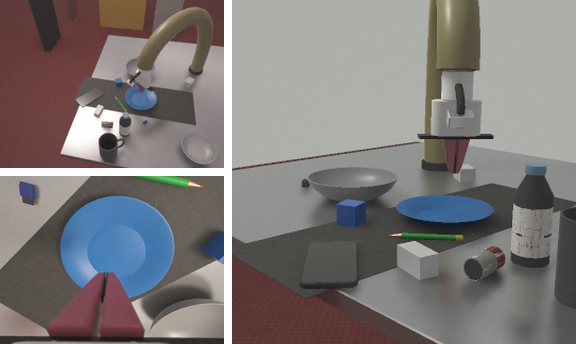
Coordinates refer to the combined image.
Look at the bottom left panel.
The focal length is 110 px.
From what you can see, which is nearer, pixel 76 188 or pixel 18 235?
pixel 76 188

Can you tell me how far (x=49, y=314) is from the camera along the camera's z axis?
295mm

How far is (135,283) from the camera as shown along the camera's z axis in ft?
0.734

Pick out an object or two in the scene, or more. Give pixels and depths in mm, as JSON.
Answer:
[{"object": "bowl", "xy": [190, 320], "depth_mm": 289}, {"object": "plate", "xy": [118, 243], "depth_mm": 194}, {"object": "plug", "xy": [27, 193], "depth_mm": 156}]

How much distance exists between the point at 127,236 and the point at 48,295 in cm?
22.2

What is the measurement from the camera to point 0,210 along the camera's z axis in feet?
0.582

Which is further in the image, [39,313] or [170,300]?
[39,313]

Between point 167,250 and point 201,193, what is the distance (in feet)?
0.292

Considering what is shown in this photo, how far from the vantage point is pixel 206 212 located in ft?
0.565

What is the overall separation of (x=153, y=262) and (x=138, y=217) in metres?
0.084

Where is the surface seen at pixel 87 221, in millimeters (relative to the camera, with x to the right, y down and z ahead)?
(-36, -56, 168)

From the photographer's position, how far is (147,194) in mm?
162

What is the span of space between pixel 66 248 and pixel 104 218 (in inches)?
3.02

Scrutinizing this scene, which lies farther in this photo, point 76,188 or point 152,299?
point 152,299

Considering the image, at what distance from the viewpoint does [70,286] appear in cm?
24.8

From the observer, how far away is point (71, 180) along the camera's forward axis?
15.7cm

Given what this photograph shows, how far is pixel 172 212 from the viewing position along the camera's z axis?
0.567 ft

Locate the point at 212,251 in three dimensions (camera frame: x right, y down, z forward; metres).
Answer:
(0.159, -0.014, 0.181)
